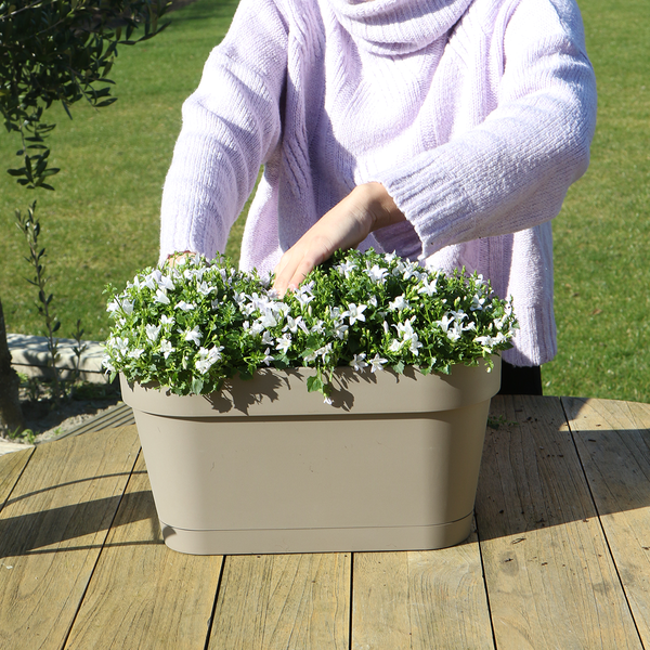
Work out how far the plant stem at (x=42, y=297) is from the camera's viewpoint. I need it in cm. Round it.
Answer:
251
Estimate depth: the flower cluster. I need it in cm. Round it.
Answer:
116
Give the depth of the planter rim relative to the camera. I need it in cm. Round it.
Answer:
117
